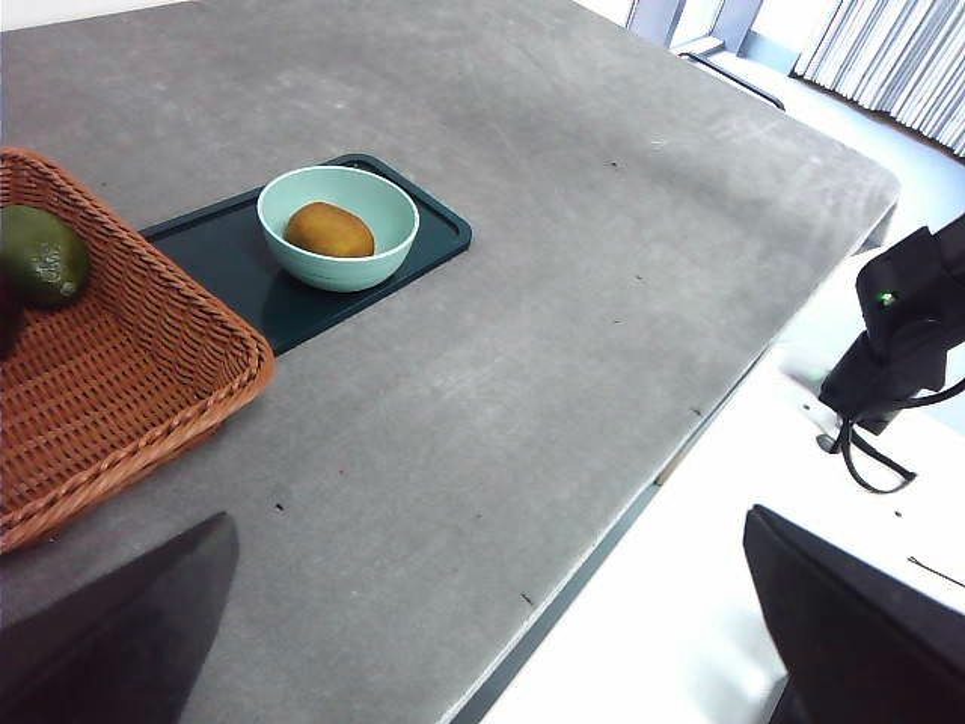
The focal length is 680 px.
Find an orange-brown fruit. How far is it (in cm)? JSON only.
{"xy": [329, 230], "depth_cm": 52.8}
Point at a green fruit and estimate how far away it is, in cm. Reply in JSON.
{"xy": [41, 257], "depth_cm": 43.2}
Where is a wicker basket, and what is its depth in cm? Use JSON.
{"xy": [106, 364], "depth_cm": 44.5}
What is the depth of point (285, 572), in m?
0.386
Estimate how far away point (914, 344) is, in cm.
48.1
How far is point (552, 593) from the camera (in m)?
0.412
